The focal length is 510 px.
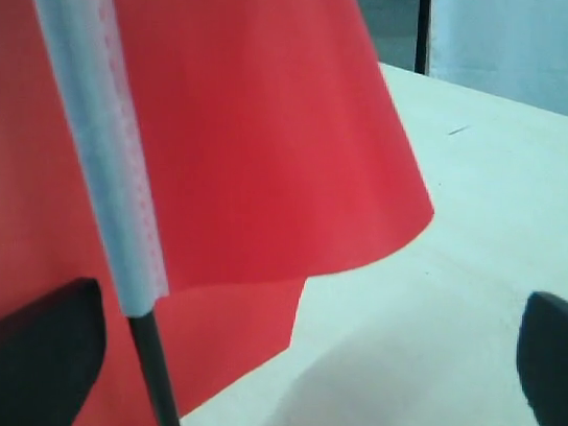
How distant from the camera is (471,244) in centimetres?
28.2

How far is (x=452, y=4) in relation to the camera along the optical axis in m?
1.018

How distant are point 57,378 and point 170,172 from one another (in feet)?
0.157

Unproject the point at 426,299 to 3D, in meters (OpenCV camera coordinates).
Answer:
(0.070, 0.042, 0.253)

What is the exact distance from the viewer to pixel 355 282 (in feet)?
0.874

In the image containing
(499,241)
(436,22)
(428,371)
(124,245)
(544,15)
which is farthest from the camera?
(436,22)

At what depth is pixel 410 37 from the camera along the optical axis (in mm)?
2583

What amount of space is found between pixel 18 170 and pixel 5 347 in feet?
0.096

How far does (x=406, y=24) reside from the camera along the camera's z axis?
272.7 centimetres

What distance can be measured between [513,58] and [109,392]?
40.17 inches

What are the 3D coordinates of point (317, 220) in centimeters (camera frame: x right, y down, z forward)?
(0.7, 0.2, 10.4)

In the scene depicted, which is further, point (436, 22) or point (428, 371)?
point (436, 22)

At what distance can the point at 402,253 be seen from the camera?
0.922 feet

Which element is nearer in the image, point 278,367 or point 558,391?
point 558,391

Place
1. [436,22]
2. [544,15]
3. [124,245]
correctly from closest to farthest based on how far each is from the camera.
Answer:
[124,245] → [544,15] → [436,22]

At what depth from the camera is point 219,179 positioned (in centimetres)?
9.2

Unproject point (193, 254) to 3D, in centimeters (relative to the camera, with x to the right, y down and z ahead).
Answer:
(-1.7, 0.8, 9.9)

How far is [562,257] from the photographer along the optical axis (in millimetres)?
269

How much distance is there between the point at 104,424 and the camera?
0.137 meters

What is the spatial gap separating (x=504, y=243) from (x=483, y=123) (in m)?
0.140

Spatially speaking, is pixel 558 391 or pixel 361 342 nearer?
pixel 558 391

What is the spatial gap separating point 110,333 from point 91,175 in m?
0.052

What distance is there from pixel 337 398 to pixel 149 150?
163 millimetres
